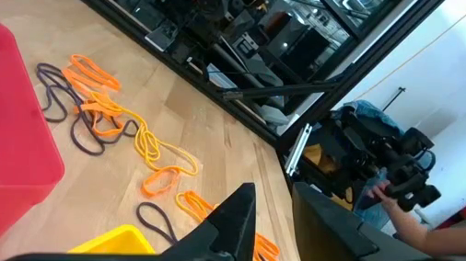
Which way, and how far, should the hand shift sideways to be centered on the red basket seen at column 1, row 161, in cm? 19.6 cm to the left.
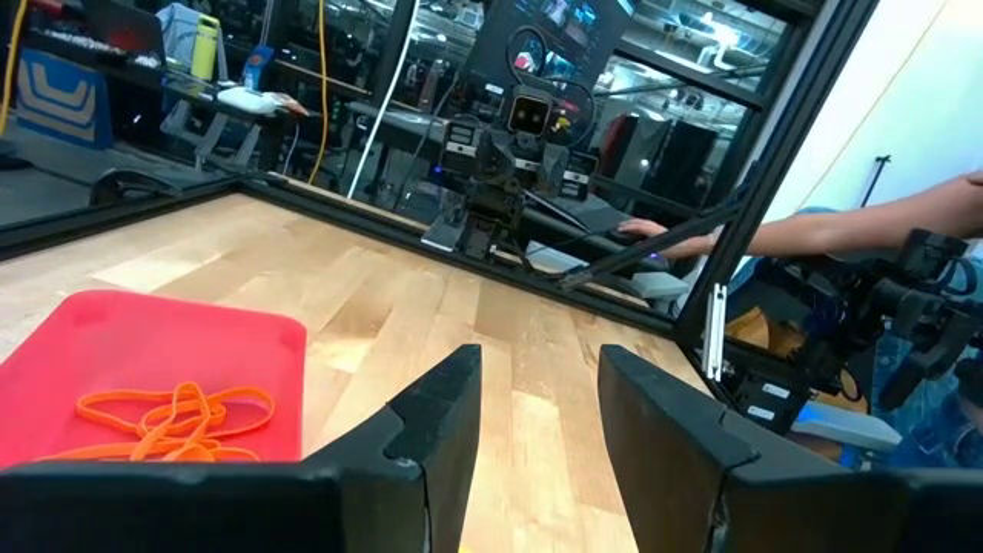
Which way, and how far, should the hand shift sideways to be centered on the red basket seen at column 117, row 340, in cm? 23.7 cm to the left.
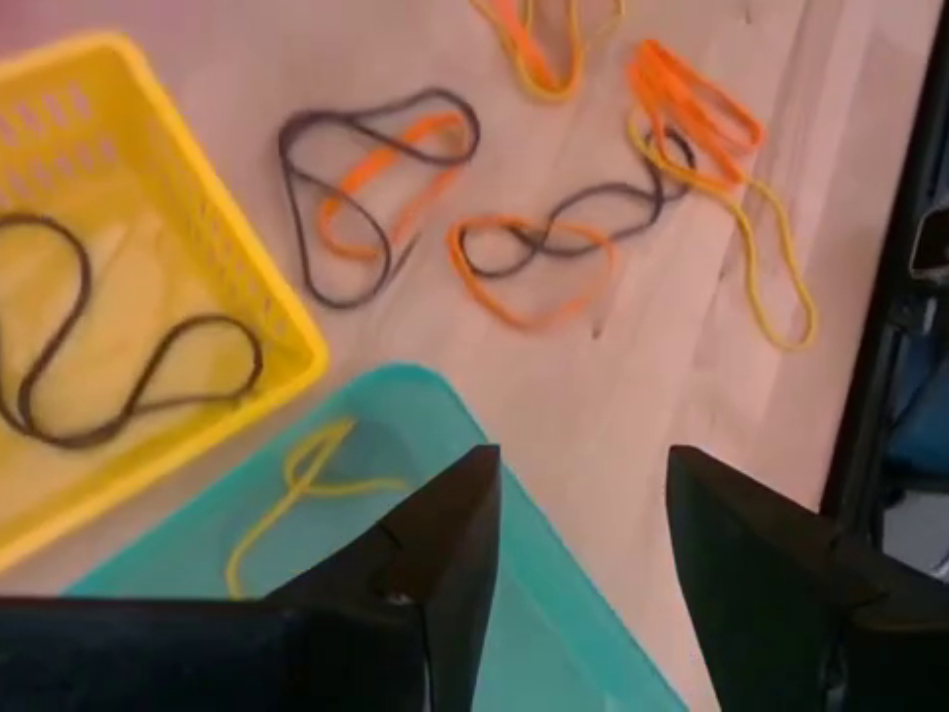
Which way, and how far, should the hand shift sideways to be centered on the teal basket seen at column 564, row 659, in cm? 1.3 cm to the right.
